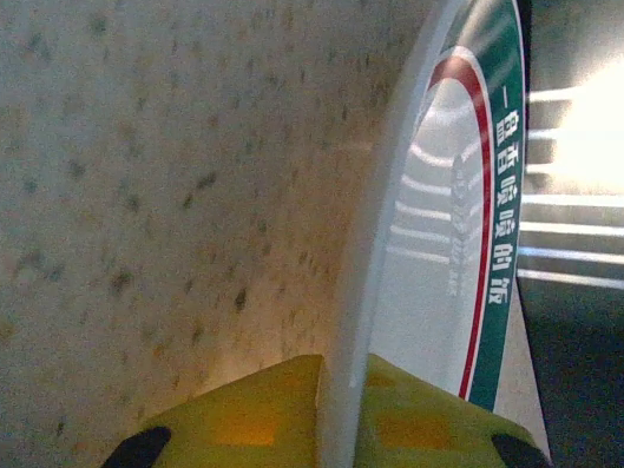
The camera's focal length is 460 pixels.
<question>Quick one: the green-rimmed plate at pixel [446, 204] nearer the lens than the spot at [303, 169]?</question>
<answer>No</answer>
<question>What's the distance from my viewpoint to the spot at [553, 160] in cm? Roughly is fine. Digits only.</question>
<answer>20</answer>
<question>Determine whether the spot at [591, 439] is located at a distance greater than 50 cm from the camera.</question>
<answer>No</answer>
<question>Work out how far the spot at [326, 180] is from the camera's viewpoint. I need it in cm. Roughly is fine. Digits only.</question>
<answer>11</answer>
<question>how far behind the spot at [5, 309], depth-wise, is the spot at [425, 312] in cm? Roughly is fine. Digits only.</question>
<answer>10</answer>
<question>Camera-to-spot at [39, 134] range in cm? Roughly is fine. Digits only.</question>
<answer>6</answer>
